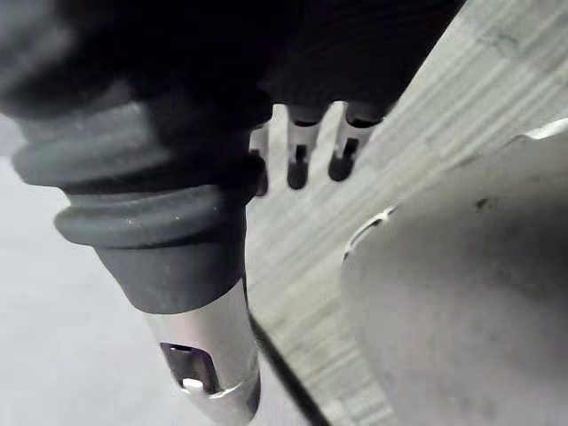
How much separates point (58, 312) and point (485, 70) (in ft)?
2.58

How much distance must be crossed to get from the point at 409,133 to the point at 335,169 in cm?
43.1

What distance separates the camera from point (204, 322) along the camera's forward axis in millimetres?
73

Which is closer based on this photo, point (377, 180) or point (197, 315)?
point (197, 315)

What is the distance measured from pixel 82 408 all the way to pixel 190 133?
0.41 m

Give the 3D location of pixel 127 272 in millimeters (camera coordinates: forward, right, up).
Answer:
(63, -36, -11)

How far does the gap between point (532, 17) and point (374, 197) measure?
403 millimetres

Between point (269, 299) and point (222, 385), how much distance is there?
1.884 feet

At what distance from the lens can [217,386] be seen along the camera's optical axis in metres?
0.09

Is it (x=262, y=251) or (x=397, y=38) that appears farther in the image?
(x=262, y=251)

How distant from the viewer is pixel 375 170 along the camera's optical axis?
1.769 feet

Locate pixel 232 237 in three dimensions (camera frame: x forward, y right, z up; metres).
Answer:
(0.068, -0.011, -0.003)

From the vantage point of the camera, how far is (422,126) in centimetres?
50.5

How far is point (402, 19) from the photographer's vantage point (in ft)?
0.21

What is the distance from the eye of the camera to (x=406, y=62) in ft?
0.26

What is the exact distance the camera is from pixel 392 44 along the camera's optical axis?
72 mm

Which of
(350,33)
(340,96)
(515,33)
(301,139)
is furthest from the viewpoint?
(515,33)

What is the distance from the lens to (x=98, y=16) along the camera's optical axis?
0.114 feet

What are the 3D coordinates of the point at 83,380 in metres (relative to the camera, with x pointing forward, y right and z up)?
(0.332, -0.243, -0.197)

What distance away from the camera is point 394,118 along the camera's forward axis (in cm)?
52.9

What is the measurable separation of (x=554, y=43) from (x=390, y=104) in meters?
0.58

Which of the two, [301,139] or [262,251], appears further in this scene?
[262,251]

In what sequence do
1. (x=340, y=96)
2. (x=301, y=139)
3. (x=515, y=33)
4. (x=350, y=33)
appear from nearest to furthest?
(x=350, y=33) < (x=340, y=96) < (x=301, y=139) < (x=515, y=33)
